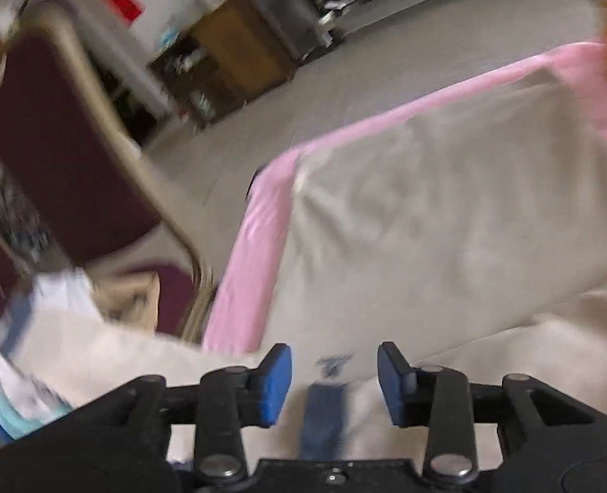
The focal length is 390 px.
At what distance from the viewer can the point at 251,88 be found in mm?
2265

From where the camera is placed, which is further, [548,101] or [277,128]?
[277,128]

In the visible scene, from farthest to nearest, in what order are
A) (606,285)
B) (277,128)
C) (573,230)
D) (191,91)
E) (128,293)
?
(191,91) > (277,128) > (128,293) > (573,230) > (606,285)

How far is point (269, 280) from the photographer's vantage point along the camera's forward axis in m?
0.487

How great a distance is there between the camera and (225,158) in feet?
6.519

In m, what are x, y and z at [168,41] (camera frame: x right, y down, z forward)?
(-0.945, -1.392, 2.331)

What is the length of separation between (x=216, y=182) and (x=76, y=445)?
6.181 ft

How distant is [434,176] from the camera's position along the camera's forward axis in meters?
0.427

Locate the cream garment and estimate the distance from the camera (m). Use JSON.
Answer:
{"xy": [435, 221], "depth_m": 0.385}

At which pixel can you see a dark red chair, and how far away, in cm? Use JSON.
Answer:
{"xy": [59, 152], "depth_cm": 54.0}

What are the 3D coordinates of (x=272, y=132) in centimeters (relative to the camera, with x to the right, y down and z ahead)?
(-15.2, -54.5, 184.4)

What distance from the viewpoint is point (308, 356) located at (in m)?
0.374

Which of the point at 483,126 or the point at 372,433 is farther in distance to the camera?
the point at 483,126

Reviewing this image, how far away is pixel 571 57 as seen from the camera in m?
0.399

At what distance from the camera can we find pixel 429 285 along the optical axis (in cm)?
34.3

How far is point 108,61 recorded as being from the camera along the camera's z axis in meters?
3.025

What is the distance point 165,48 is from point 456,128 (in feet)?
7.497

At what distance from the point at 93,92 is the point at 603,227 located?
24.50 inches

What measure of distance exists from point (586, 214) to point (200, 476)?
1.163 ft

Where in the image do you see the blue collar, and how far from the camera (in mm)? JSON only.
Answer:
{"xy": [323, 422], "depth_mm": 305}
